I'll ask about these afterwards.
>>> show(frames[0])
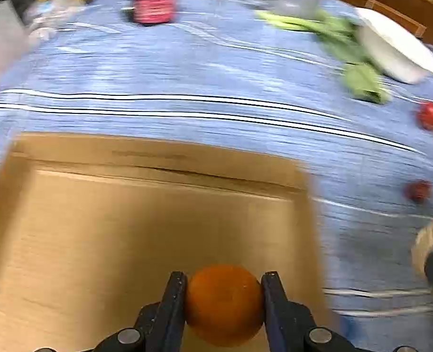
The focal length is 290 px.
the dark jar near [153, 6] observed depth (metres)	0.31
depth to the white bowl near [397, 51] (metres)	0.30
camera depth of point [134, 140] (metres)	0.17
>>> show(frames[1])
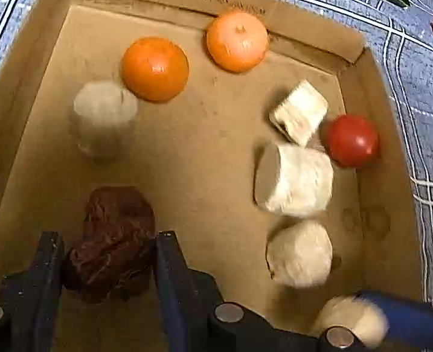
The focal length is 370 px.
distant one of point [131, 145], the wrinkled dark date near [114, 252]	point [131, 145]
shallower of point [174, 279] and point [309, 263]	point [174, 279]
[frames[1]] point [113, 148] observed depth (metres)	0.15
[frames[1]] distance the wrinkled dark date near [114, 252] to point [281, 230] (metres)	0.09
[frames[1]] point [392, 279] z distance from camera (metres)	0.18
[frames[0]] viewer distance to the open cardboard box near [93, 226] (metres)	0.18
